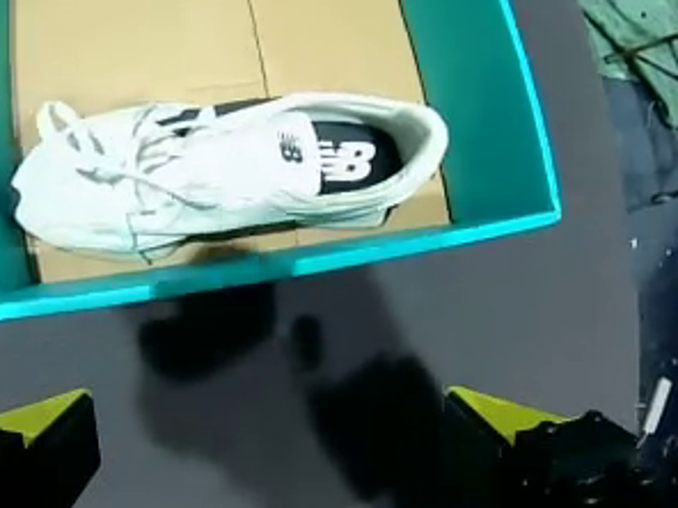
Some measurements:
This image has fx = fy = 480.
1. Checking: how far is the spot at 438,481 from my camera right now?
Around 43.4 cm.
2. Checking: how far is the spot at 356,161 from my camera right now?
Around 34.6 cm.
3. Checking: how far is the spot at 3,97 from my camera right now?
Around 28.9 cm.
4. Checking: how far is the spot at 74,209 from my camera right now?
Around 26.9 cm.
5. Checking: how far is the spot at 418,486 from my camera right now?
Around 42.6 cm.
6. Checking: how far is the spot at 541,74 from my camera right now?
Around 47.7 cm.
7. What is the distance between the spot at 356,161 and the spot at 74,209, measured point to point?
Around 19.7 cm.
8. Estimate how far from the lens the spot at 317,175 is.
Around 28.7 cm.
